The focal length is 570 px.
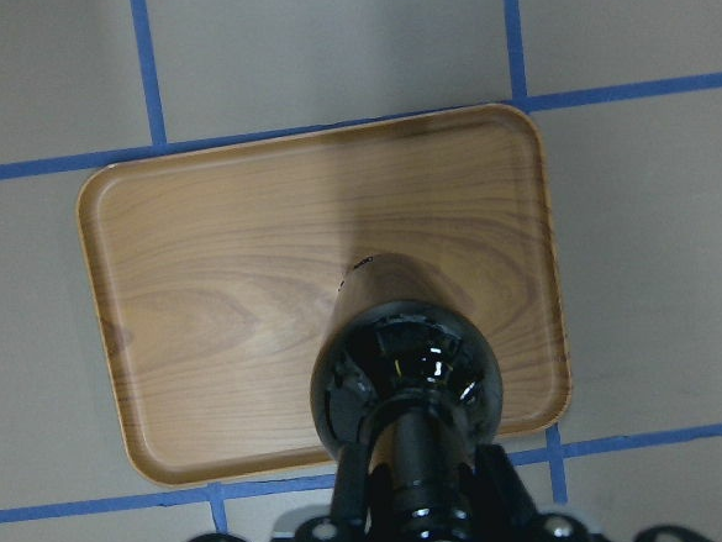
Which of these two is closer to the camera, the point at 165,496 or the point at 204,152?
the point at 204,152

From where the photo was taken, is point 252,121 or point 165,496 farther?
point 165,496

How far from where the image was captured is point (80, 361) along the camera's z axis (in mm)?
402

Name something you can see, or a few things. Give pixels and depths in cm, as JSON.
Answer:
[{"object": "bottle", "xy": [404, 384], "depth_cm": 19.1}, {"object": "tray", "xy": [252, 298], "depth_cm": 39.3}]

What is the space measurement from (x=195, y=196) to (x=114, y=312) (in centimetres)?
9.7

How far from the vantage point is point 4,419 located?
1.338 feet

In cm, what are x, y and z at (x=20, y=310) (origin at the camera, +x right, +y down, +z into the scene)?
(-23.4, 2.7, 39.9)

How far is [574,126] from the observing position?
14.93 inches

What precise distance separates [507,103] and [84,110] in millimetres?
282

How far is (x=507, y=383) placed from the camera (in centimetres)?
39.4

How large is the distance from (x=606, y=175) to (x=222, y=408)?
30.8 centimetres

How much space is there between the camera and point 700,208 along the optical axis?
383 mm

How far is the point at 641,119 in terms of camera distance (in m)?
0.378

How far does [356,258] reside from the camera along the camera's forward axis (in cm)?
38.8

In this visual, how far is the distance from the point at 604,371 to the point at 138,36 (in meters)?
0.388

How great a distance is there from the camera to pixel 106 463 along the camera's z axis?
1.343 feet

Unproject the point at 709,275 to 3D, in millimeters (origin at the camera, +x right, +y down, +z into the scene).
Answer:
(241, 3, 387)
